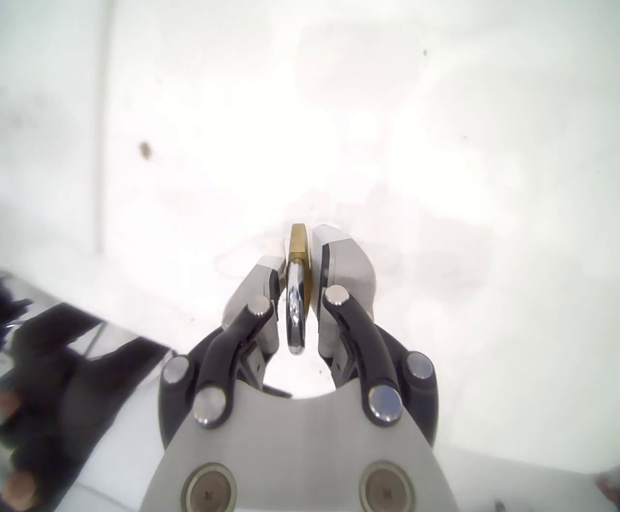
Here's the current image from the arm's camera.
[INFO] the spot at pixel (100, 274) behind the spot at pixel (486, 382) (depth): 0.061 m
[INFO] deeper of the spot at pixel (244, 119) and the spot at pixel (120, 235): the spot at pixel (120, 235)
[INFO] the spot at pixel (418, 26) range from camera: 0.115 m
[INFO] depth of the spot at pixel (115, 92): 0.168 m
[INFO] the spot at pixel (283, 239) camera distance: 0.189 m
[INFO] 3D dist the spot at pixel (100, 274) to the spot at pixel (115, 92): 0.203 m
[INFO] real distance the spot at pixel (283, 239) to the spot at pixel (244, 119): 0.090 m
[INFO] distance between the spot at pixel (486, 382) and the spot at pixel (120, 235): 0.381 m
